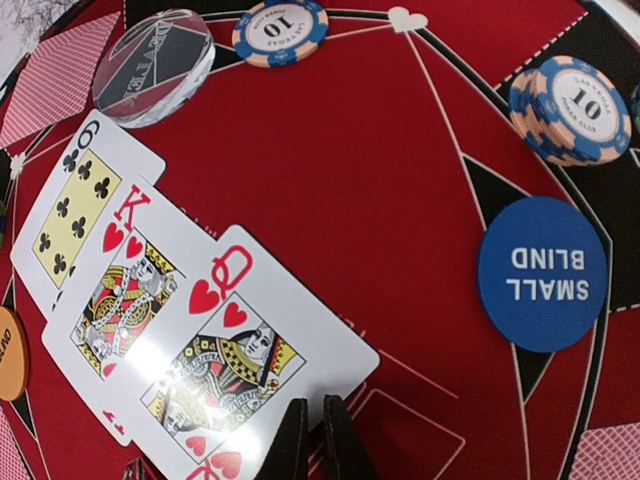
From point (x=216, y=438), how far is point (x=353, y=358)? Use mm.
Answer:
I'd say 54 mm.
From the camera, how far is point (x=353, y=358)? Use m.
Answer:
Looks like 0.097 m.
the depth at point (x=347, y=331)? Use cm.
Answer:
The depth is 9.9 cm.
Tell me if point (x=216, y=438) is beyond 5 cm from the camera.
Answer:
yep
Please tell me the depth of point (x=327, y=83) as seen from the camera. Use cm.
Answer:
Estimated at 11.6 cm.
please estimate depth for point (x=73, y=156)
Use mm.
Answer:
It's about 131 mm away.
